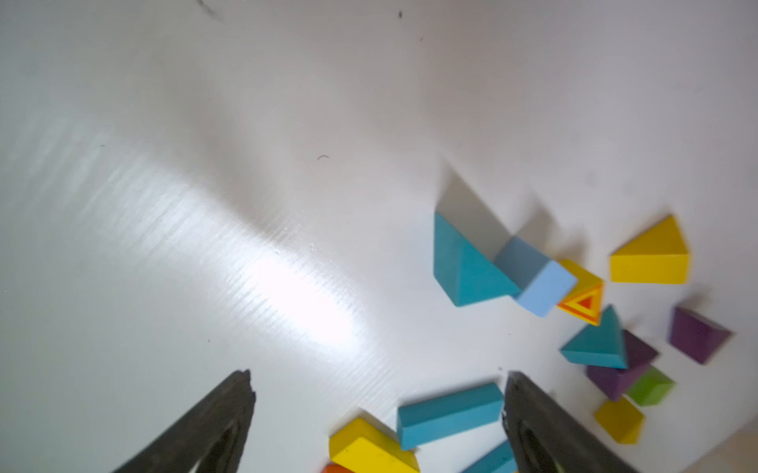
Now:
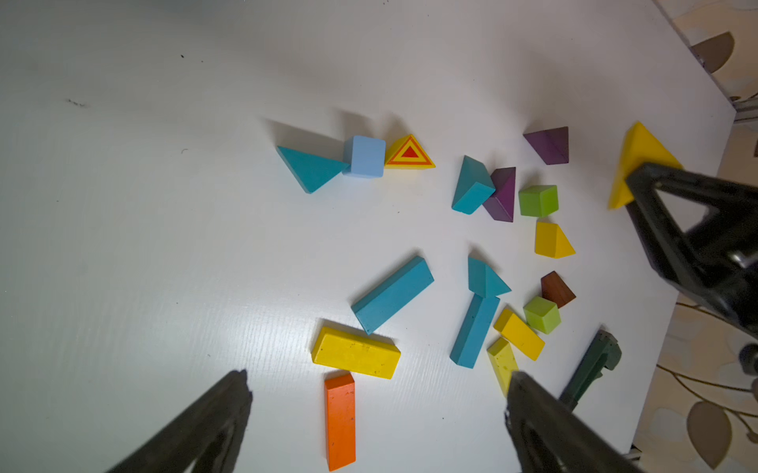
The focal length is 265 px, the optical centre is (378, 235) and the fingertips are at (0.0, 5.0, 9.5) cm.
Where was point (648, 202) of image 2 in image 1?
out of view
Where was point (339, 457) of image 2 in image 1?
out of view
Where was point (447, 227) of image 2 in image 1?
[540, 366]
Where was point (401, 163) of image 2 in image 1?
[570, 309]
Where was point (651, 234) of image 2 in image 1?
out of view
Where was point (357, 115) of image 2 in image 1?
[548, 214]
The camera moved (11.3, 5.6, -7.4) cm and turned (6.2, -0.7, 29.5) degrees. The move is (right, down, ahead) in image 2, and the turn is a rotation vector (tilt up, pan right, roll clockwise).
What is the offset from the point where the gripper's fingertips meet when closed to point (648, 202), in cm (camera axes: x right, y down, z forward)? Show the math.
In image 1: out of view, so can't triangulate
Depth by eye ~ 17.9 cm
Right of the camera = (x - centre x) * depth / focal length = (648 - 378) * 17.9 / 265 = 18.2 cm
Down from the camera = (y - centre y) * depth / focal length = (202 - 235) * 17.9 / 265 = -2.2 cm
Offset = (right, down, depth) - fingertips = (18.2, -2.2, 17.9) - (0.0, 5.0, 9.5) = (18.2, -7.2, 8.4) cm
If I closed now, would that point be between the fingertips? no
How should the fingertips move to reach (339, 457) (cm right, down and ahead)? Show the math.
In image 1: out of view, so can't triangulate
Depth by eye ~ 27.2 cm
Right of the camera ~ -4.0 cm
Down from the camera ~ 21.4 cm
Offset = (right, down, depth) - fingertips = (-4.0, 21.4, 27.2) - (0.0, 5.0, 9.5) = (-4.0, 16.4, 17.7) cm
If I closed now, would that point be between the fingertips? no
